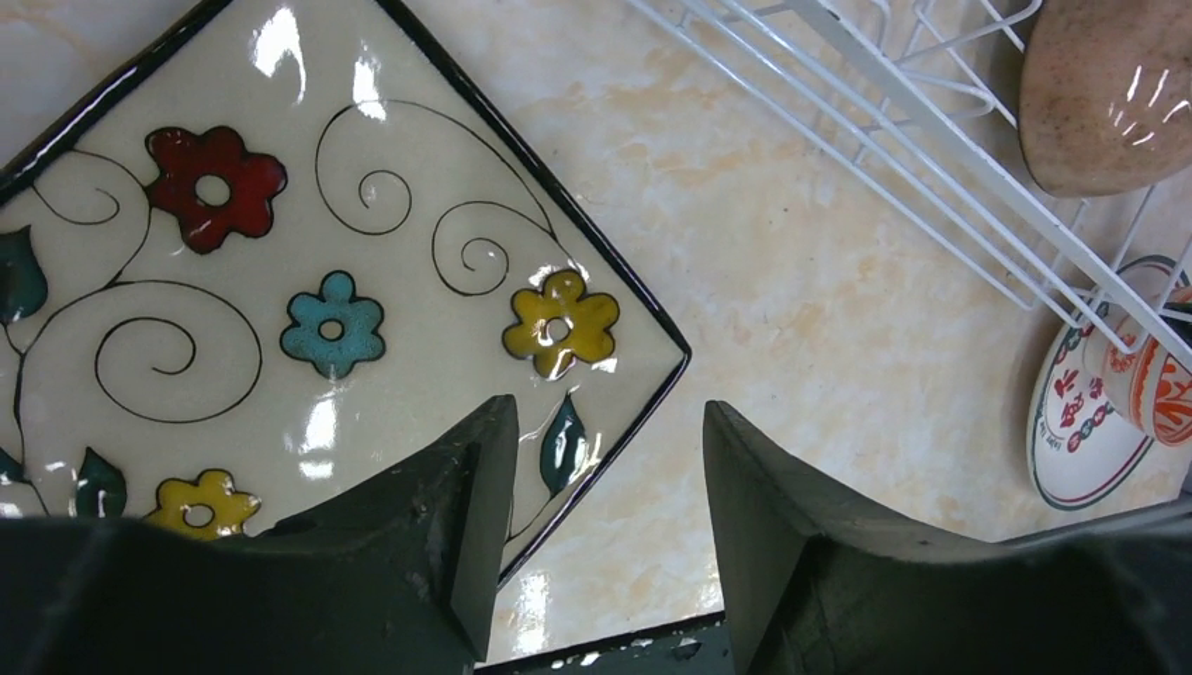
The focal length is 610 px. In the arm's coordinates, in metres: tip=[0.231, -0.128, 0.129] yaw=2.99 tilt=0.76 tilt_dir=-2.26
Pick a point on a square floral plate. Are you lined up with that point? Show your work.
Square floral plate: pixel (308, 263)
Going straight down, the gripper lands at: (489, 331)
Error right in the picture: about -0.062 m
Error up in the picture: about 0.029 m
Picture right, in the arm's axes = (cos(yaw), sin(yaw)) = (cos(2.99), sin(2.99)) = (-0.989, 0.151)
Picture up, in the arm's axes = (-sin(yaw), cos(yaw)) = (-0.151, -0.989)
Move = error right * picture right + error up * picture up = -0.062 * (-0.989, 0.151) + 0.029 * (-0.151, -0.989) = (0.057, -0.038) m
New position = tip + move = (0.231, -0.128) + (0.057, -0.038) = (0.288, -0.166) m
Distance to move = sqrt(0.057^2 + (-0.038)^2) = 0.069 m
Lined up (within 0.02 m)? 0.069 >= 0.02, so no
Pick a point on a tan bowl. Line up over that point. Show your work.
Tan bowl: pixel (1106, 71)
Going straight down, the gripper lands at: (489, 331)
Error right in the picture: about 0.282 m
Error up in the picture: about 0.111 m
Picture right, in the arm's axes = (cos(yaw), sin(yaw)) = (cos(2.99), sin(2.99)) = (-0.989, 0.151)
Picture up, in the arm's axes = (-sin(yaw), cos(yaw)) = (-0.151, -0.989)
Move = error right * picture right + error up * picture up = 0.282 * (-0.989, 0.151) + 0.111 * (-0.151, -0.989) = (-0.296, -0.067) m
New position = tip + move = (0.231, -0.128) + (-0.296, -0.067) = (-0.065, -0.195) m
Distance to move = sqrt((-0.296)^2 + (-0.067)^2) = 0.303 m
Lined up before the move (within 0.02 m)? 0.303 >= 0.02, so no
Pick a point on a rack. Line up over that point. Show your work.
Rack: pixel (887, 111)
Going straight down, the gripper lands at: (489, 331)
Error right in the picture: about 0.215 m
Error up in the picture: about 0.096 m
Picture right, in the arm's axes = (cos(yaw), sin(yaw)) = (cos(2.99), sin(2.99)) = (-0.989, 0.151)
Picture up, in the arm's axes = (-sin(yaw), cos(yaw)) = (-0.151, -0.989)
Move = error right * picture right + error up * picture up = 0.215 * (-0.989, 0.151) + 0.096 * (-0.151, -0.989) = (-0.227, -0.062) m
New position = tip + move = (0.231, -0.128) + (-0.227, -0.062) = (0.004, -0.190) m
Distance to move = sqrt((-0.227)^2 + (-0.062)^2) = 0.235 m
Lined up before the move (within 0.02 m)? 0.235 >= 0.02, so no
